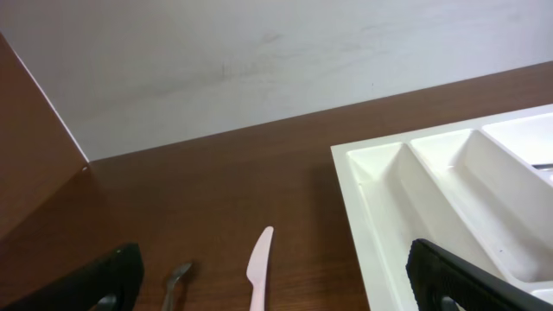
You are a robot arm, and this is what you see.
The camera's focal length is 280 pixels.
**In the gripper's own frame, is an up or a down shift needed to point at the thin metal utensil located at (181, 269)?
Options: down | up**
down

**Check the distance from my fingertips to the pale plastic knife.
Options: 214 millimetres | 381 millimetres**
214 millimetres

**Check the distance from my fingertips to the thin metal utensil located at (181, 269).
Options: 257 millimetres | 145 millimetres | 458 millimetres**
257 millimetres

